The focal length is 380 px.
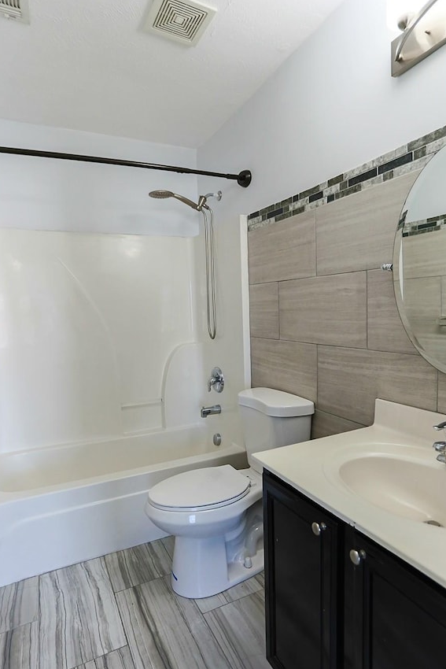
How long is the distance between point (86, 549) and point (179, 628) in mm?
709

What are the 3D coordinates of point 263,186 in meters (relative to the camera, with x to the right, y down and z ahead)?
(0.22, -0.82, 2.13)

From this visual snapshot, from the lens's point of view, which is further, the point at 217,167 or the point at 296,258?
the point at 217,167

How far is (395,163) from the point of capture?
1337mm

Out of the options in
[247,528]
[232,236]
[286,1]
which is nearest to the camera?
[286,1]

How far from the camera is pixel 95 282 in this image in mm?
2697

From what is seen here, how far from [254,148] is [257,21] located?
0.62 metres

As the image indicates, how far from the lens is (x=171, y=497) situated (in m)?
1.63

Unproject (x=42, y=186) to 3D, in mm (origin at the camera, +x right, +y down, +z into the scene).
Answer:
(-1182, -962, 2544)

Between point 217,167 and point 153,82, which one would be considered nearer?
point 153,82

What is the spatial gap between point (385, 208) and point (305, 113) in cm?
72

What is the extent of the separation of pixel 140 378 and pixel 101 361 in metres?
0.31

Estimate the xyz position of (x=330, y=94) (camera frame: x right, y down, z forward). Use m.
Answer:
(0.46, -1.01, 1.63)

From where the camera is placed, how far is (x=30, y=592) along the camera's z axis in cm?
177

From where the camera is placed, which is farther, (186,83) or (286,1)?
(186,83)

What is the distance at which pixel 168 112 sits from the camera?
2.37 meters

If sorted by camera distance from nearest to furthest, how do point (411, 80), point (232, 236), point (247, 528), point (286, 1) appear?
1. point (411, 80)
2. point (286, 1)
3. point (247, 528)
4. point (232, 236)

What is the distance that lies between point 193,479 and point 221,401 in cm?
89

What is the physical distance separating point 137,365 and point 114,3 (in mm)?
2019

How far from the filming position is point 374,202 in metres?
1.42

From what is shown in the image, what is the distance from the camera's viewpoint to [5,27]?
1.64 meters

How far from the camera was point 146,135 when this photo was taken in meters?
2.70

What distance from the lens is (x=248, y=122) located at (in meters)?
2.24
